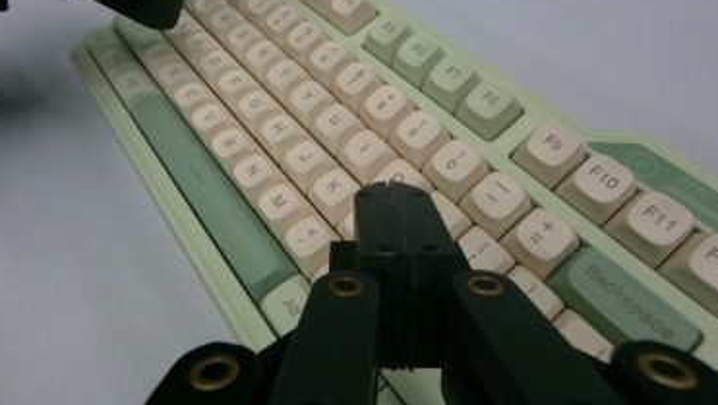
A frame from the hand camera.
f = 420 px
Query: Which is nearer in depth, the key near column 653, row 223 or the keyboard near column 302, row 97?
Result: It's the key.
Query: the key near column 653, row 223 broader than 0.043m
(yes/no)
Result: No
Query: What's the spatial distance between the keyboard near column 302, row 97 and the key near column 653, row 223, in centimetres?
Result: Around 13cm.
